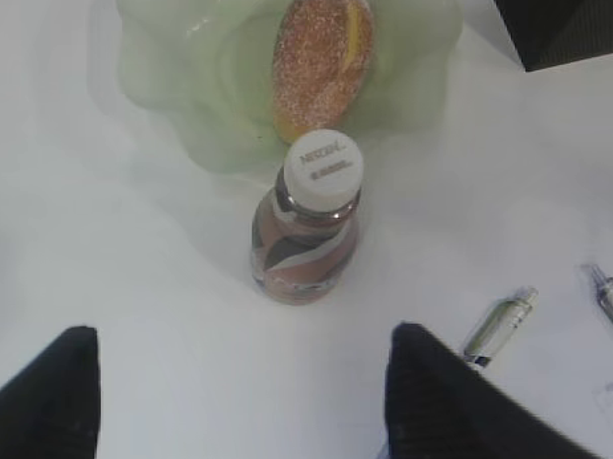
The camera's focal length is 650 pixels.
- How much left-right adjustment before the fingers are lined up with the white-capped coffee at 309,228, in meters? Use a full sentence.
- Seen from the wrist camera, the white-capped coffee at 309,228 is offset from the fingertips by 0.031 m right.
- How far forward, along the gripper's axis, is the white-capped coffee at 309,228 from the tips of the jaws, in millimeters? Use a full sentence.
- Moving straight along its axis, the tool tip reaches the level of the white-capped coffee at 309,228 after 164 mm.
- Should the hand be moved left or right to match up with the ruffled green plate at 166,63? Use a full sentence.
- Aligning the TCP with the ruffled green plate at 166,63 requires a shift to the left.
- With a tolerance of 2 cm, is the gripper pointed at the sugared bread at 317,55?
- no
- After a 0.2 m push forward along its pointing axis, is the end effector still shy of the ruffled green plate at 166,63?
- yes
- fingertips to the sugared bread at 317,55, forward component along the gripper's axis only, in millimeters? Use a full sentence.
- To be level with the sugared bread at 317,55, the gripper must still advance 300 mm.
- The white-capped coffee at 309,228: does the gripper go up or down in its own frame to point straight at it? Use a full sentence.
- For pointing at the white-capped coffee at 309,228, the required vertical shift in the gripper's frame is down.
